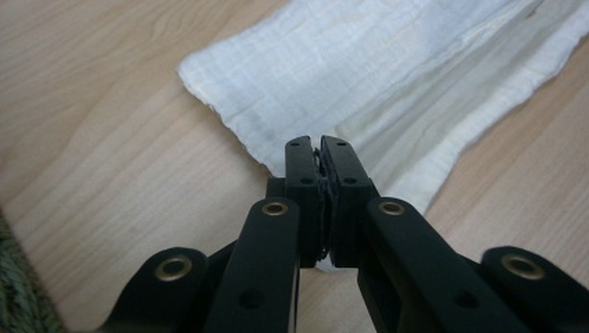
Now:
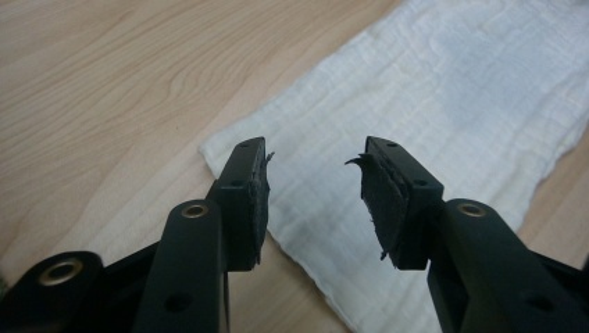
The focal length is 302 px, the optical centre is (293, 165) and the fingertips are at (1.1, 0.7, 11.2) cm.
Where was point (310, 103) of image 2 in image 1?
[287, 28]
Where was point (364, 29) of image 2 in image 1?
out of view
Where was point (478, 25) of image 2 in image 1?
out of view
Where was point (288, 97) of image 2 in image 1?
[265, 23]
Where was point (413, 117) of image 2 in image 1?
[389, 45]
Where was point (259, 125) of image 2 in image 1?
[235, 47]
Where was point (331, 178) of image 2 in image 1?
[302, 95]
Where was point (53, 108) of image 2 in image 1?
[39, 49]
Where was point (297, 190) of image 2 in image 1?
[268, 104]
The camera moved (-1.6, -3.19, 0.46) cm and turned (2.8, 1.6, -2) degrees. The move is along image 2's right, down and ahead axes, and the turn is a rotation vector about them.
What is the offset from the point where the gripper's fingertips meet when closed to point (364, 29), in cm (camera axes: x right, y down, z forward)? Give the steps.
In image 1: out of view, so can't triangulate
Depth by eye ≈ 21.1 cm
Right of the camera = (x - centre x) * depth / focal length = (364 - 293) * 21.1 / 302 = 5.0 cm
Down from the camera = (y - centre y) * depth / focal length = (29 - 165) * 21.1 / 302 = -9.5 cm
From the fingertips = (right, down, depth) - fingertips = (5.0, -9.5, 21.1) - (1.1, 0.7, 11.2) = (3.9, -10.2, 9.9) cm
Between the fingers? no
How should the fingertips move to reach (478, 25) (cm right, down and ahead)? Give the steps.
In image 1: out of view, so can't triangulate
Depth by eye ≈ 22.0 cm
Right of the camera ≈ 13.7 cm
Down from the camera ≈ -10.4 cm
From the fingertips = (right, down, depth) - fingertips = (13.7, -10.4, 22.0) - (1.1, 0.7, 11.2) = (12.6, -11.1, 10.8) cm
Between the fingers? no
